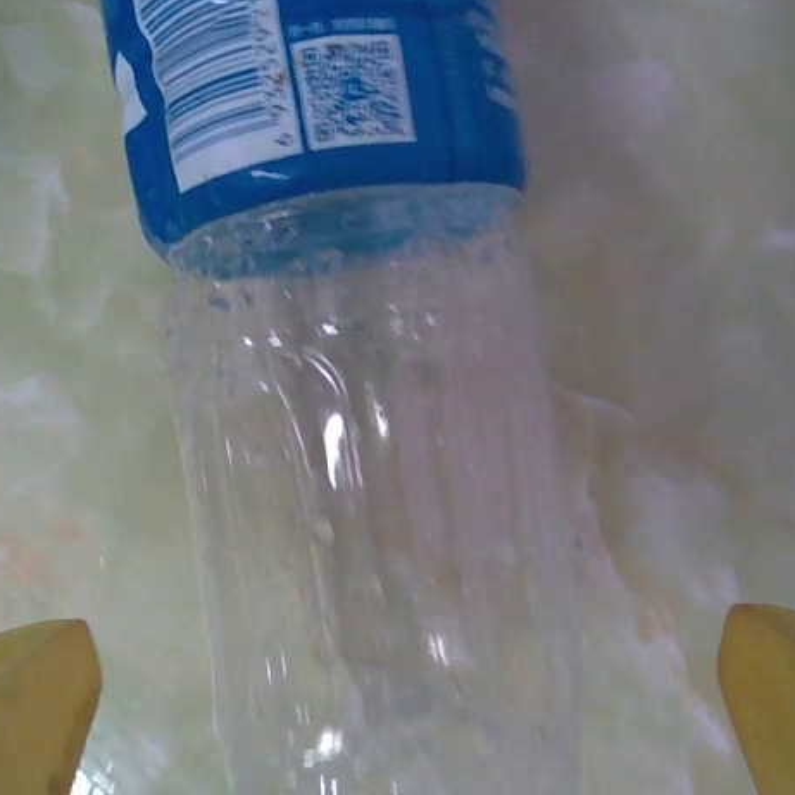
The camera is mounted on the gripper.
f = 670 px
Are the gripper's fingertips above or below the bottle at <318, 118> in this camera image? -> The gripper's fingertips appear below the bottle at <318, 118> in the camera image.
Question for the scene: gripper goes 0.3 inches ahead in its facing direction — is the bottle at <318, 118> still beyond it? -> yes
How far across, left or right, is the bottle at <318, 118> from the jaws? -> It comes to 1.1 centimetres to the left.
